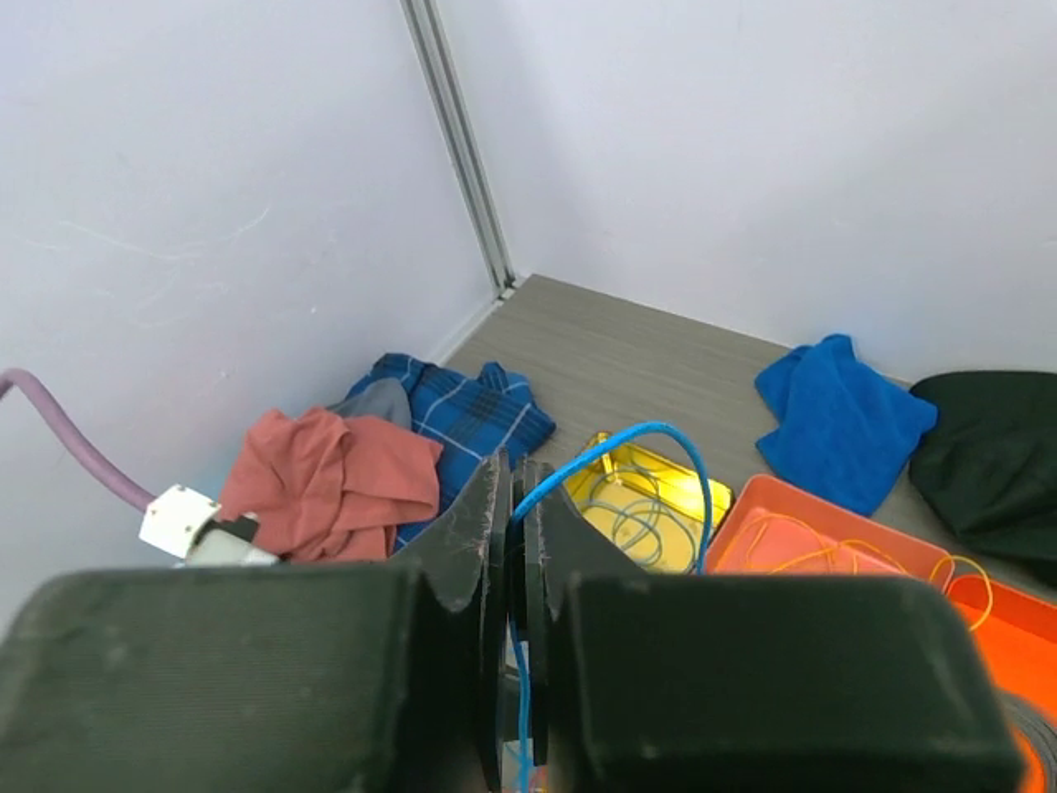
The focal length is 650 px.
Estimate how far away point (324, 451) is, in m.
0.679
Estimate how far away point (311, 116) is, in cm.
71.6
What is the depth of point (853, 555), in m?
0.616
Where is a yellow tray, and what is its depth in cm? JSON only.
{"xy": [633, 478], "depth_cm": 72.5}
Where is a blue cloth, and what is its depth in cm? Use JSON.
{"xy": [849, 430], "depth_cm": 66.8}
